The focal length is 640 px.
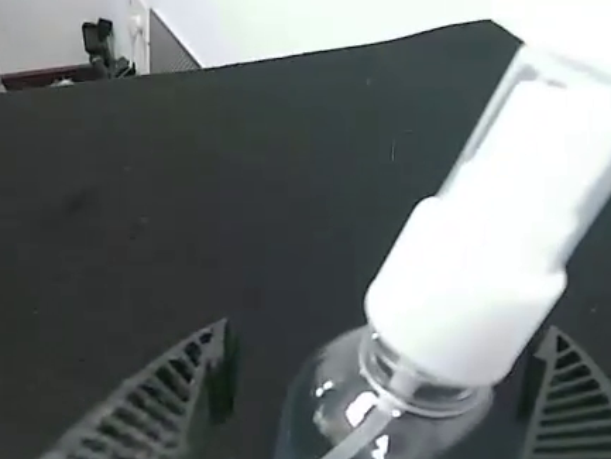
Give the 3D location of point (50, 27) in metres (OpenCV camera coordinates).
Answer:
(-0.657, -0.519, 1.658)

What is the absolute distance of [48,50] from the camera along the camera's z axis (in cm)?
170.2

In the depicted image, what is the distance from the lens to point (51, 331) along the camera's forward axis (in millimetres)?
236

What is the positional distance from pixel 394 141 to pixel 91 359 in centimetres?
19.2

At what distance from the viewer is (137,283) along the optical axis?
0.836 ft

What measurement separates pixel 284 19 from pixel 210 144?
0.52 m

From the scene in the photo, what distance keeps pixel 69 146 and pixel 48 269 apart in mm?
82

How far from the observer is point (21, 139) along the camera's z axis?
31.7 centimetres

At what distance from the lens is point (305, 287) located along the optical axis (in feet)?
0.85

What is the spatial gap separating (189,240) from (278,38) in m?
0.61

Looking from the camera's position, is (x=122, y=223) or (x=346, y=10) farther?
(x=346, y=10)

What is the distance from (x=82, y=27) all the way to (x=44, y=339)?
61.68 inches

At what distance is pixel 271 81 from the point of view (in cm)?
37.4

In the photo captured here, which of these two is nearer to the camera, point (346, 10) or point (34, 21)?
point (346, 10)

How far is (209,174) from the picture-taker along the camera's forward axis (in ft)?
1.01

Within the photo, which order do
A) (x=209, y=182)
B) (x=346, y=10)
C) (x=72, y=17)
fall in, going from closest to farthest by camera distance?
(x=209, y=182) < (x=346, y=10) < (x=72, y=17)

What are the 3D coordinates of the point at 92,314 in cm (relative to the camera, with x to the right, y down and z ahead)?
(-8.1, 3.2, 24.2)

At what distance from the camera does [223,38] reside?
3.236 ft

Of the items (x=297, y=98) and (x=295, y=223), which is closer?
(x=295, y=223)

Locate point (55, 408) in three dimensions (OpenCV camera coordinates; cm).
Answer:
(-8.3, 6.0, 21.3)

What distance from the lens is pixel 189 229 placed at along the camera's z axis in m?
0.28

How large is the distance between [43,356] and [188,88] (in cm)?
18.5

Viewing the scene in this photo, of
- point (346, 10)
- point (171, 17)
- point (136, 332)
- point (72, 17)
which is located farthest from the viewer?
point (72, 17)
